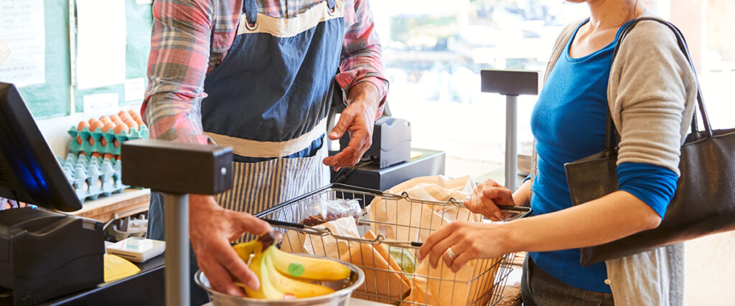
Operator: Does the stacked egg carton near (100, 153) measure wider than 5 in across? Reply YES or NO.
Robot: YES
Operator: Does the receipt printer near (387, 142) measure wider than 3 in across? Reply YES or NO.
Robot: YES
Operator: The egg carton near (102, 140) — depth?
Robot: The range from the camera to the egg carton near (102, 140) is 347.2 cm.
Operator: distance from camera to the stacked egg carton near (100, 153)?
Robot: The estimated depth of the stacked egg carton near (100, 153) from the camera is 347.7 cm.
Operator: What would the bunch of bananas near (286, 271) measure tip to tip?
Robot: The length of the bunch of bananas near (286, 271) is about 19.9 cm.
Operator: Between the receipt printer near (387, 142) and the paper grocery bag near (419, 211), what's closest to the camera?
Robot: In the depth comparison of the receipt printer near (387, 142) and the paper grocery bag near (419, 211), the closer one is the paper grocery bag.
